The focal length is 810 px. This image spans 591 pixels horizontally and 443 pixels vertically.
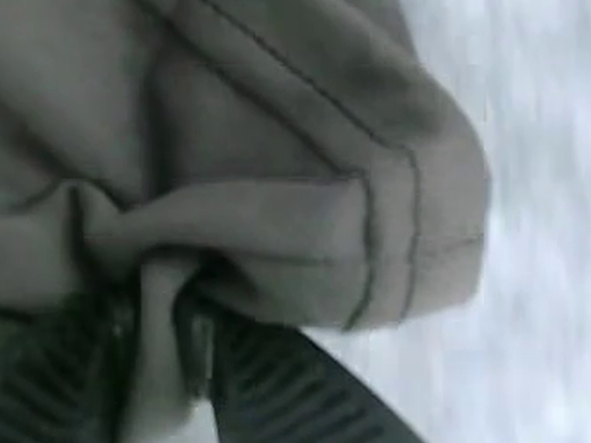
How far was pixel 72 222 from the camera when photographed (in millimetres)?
121

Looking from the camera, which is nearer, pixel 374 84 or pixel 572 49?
pixel 374 84

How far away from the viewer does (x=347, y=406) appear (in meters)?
0.101

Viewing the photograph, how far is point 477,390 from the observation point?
15.0cm

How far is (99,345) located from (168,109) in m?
0.036

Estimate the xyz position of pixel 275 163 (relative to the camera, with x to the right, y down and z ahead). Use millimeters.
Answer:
(-3, -9, 120)

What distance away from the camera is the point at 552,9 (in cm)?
14.1

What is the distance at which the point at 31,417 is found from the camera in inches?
3.73

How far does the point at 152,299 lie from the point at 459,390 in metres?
0.062

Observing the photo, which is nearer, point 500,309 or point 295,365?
point 295,365

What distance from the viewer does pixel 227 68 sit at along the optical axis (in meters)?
0.117

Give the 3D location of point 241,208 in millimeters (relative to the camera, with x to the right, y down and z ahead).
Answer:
(-8, -2, 117)

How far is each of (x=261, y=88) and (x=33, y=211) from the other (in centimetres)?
3.9

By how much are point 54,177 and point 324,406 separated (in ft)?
0.174

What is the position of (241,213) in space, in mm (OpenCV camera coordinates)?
(-8, -1, 117)

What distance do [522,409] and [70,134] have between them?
0.304 feet

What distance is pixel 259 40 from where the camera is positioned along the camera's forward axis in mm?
115

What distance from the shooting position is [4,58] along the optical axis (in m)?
0.112

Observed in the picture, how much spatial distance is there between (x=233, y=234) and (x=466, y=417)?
61 mm

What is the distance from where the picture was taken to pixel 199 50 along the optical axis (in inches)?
4.58

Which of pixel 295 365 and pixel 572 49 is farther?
pixel 572 49
